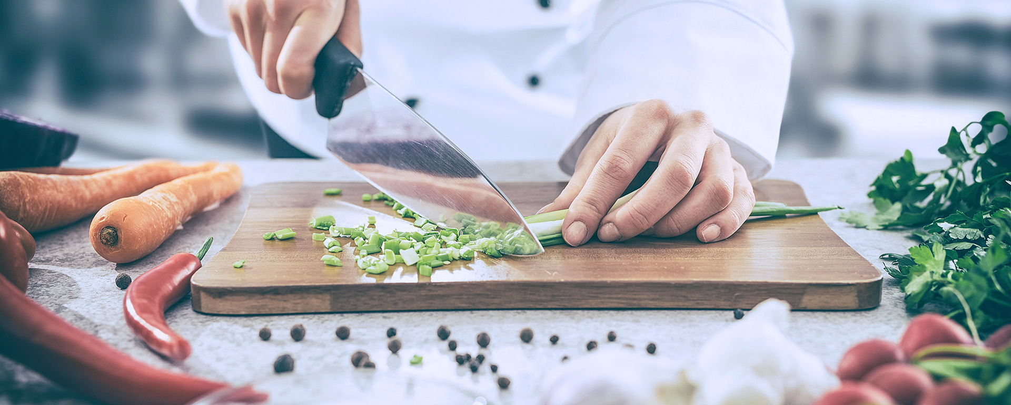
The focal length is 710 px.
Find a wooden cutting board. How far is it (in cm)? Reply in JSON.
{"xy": [541, 277], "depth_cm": 41.4}
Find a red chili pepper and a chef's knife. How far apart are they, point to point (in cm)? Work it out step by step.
Red chili pepper: pixel (160, 299), depth ≈ 39.5 cm
Chef's knife: pixel (405, 151), depth ≈ 52.1 cm
Gap in the image plane ≈ 15.0 cm
Depth gap = 52.1 − 39.5 = 12.6 cm
Total distance = √(gap in the image plane² + depth gap²) = √(15.0² + 12.6²) = 19.6 cm
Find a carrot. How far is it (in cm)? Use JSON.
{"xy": [159, 212], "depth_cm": 51.2}
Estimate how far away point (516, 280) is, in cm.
40.7
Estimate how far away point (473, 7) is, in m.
0.725
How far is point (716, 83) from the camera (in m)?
0.590
